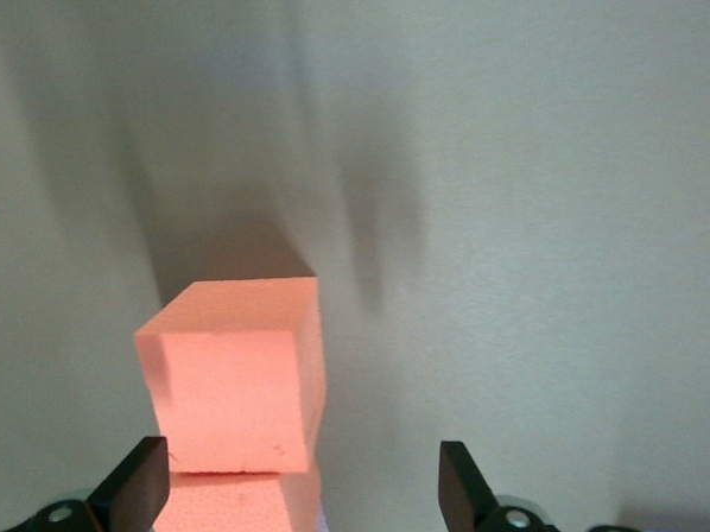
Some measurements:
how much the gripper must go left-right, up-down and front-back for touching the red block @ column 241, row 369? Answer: 0.8 in to the left / 1.4 in up / 0.3 in back
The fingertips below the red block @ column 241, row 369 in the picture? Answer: yes
